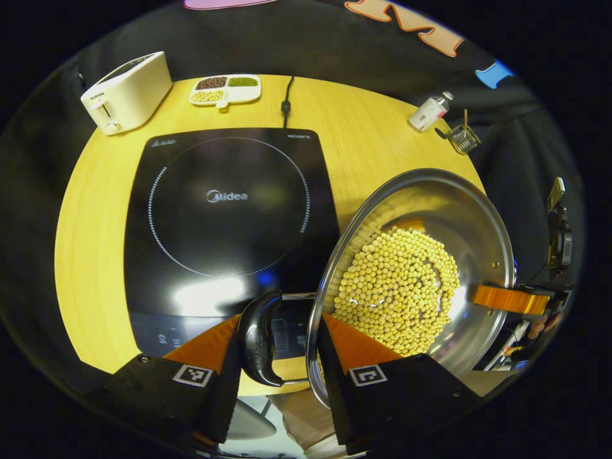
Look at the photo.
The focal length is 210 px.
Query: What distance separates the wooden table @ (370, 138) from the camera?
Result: about 28.9 centimetres
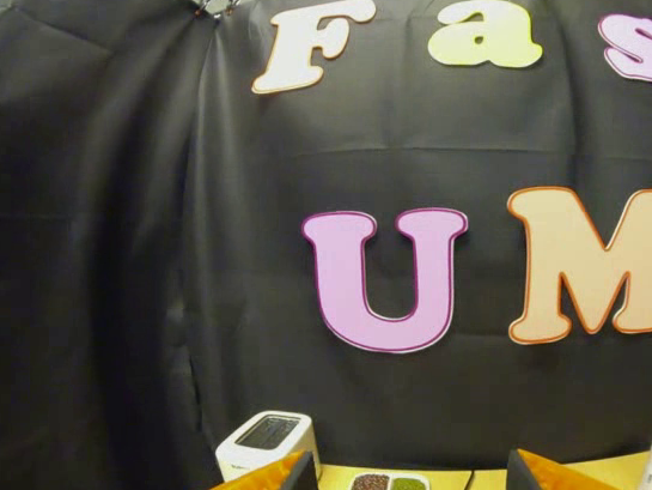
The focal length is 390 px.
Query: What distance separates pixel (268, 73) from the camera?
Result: about 75.5 centimetres
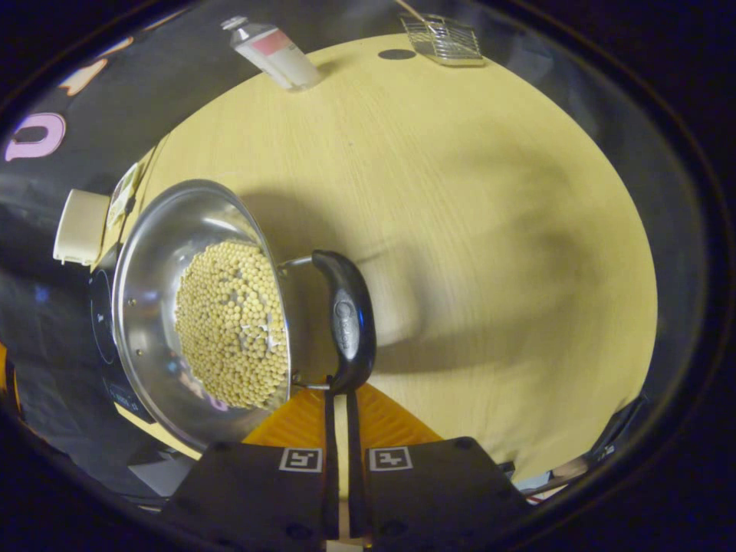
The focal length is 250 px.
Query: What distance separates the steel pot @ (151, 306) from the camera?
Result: about 20.5 centimetres
